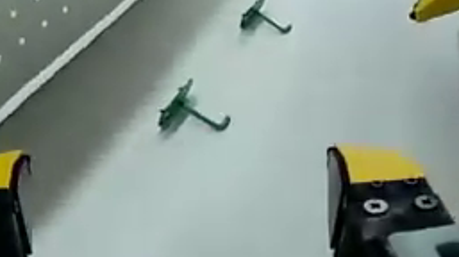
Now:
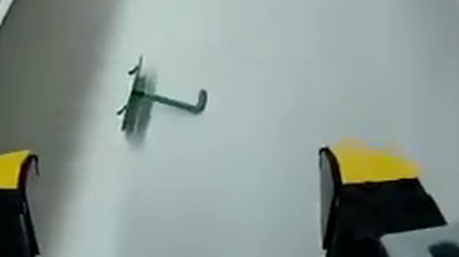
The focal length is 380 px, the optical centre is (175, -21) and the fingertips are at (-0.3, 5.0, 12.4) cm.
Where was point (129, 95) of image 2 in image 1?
[172, 101]
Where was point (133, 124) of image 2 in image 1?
[168, 125]
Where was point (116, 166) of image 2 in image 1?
[145, 155]
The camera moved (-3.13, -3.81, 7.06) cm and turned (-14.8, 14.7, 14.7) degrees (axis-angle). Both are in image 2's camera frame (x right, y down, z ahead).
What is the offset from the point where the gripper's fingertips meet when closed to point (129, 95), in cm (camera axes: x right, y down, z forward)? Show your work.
Same point in image 1: (172, 101)
Lens distortion: small
With the camera's turn undone = (172, 101) rotated by (14.8, -14.7, -14.7) degrees = (94, 10)
Disparity in y = 10 - 95 = -85 px
Pixels from centre = 10 - (-21) = 31 px
Depth = (focal length * move down - pixels from centre * move ahead) / disparity = (380 * (-3.81) - 31 * 7.06) / (-85) = (-1447.8 - 218.86) / (-85) = -1666.66 / (-85) = 19.6 cm
Right of the camera ~ -2.5 cm
Down from the camera ~ 6.3 cm
Offset = (right, down, depth) - fingertips = (-2.5, 6.3, 19.6) - (-0.3, 5.0, 12.4) = (-2.2, 1.3, 7.2) cm
Between the fingers? no
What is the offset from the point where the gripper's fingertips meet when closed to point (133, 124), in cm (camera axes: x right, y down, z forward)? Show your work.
Same point in image 1: (168, 125)
Lens distortion: small
With the camera's turn undone = (168, 125) rotated by (14.8, -14.7, -14.7) degrees = (96, 33)
Disparity in y = 33 - 124 = -91 px
Pixels from centre = 33 - (-21) = 54 px
Depth = (focal length * move down - pixels from centre * move ahead) / disparity = (380 * (-3.81) - 54 * 7.06) / (-91) = (-1447.8 - 381.24) / (-91) = -1829.04 / (-91) = 20.1 cm
Right of the camera ~ -2.4 cm
Down from the camera ~ 8.1 cm
Offset = (right, down, depth) - fingertips = (-2.4, 8.1, 20.1) - (-0.3, 5.0, 12.4) = (-2.1, 3.1, 7.7) cm
Between the fingers? no
